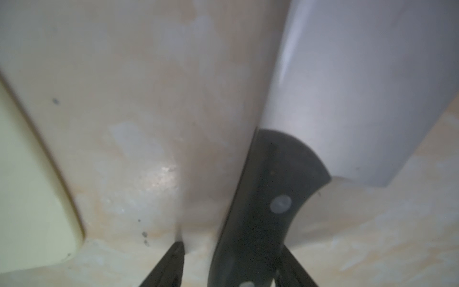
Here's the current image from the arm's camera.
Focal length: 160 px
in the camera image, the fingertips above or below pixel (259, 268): Above.
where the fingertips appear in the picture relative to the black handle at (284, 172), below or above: Below.
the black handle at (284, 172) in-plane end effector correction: 2.2 cm right and 5.2 cm up.
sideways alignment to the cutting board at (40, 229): 9.6 cm left.
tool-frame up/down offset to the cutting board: 1.7 cm up.
